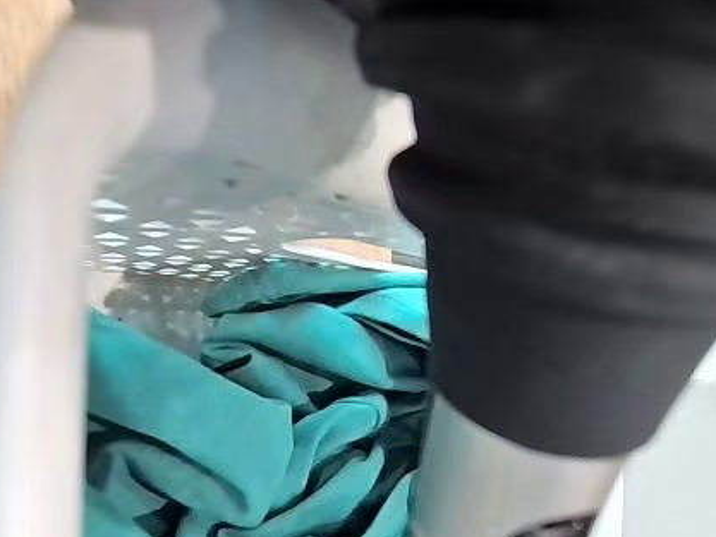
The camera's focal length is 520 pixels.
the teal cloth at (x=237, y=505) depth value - 129mm
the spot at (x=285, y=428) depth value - 140mm
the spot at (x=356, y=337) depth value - 166mm
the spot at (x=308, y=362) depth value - 164mm
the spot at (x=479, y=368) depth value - 60mm
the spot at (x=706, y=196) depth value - 45mm
